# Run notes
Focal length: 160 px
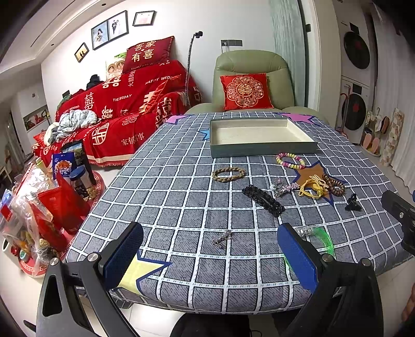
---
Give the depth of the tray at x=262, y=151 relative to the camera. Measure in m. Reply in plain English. Depth: 0.374 meters.
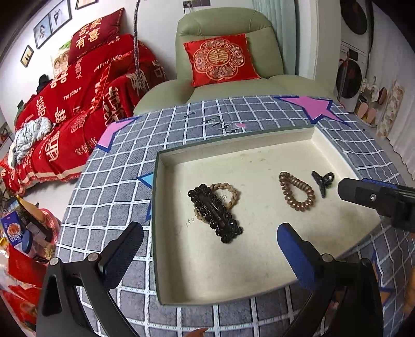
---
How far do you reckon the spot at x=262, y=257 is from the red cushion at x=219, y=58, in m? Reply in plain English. 1.006 meters
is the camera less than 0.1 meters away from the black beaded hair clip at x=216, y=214 No.
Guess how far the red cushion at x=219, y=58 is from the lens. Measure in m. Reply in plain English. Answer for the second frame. 0.765 meters, roughly.
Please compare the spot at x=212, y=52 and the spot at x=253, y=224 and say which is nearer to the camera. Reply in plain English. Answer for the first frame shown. That's the spot at x=253, y=224.
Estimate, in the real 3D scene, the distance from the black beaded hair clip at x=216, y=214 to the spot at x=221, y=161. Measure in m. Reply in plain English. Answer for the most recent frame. 0.098 meters
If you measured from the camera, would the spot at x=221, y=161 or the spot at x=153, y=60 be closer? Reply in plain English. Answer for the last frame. That would be the spot at x=221, y=161.
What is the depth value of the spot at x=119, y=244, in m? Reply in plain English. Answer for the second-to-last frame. Estimated at 0.074 meters.
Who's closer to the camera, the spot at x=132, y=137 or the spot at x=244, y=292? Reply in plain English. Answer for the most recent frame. I'd say the spot at x=244, y=292.
